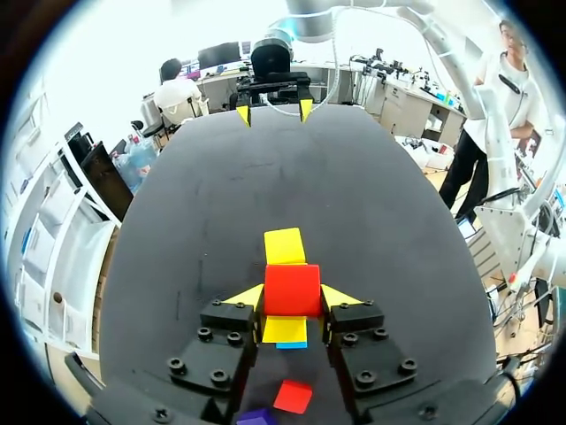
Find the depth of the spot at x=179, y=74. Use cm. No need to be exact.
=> Roughly 156 cm from the viewpoint.
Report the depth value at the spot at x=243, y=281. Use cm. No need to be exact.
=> 22 cm or so.
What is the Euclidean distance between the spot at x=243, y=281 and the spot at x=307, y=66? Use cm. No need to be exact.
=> I'd say 251 cm.
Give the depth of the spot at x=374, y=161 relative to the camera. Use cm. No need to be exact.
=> 38 cm from the camera.
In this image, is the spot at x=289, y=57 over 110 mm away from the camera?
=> yes
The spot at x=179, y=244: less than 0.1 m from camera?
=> no
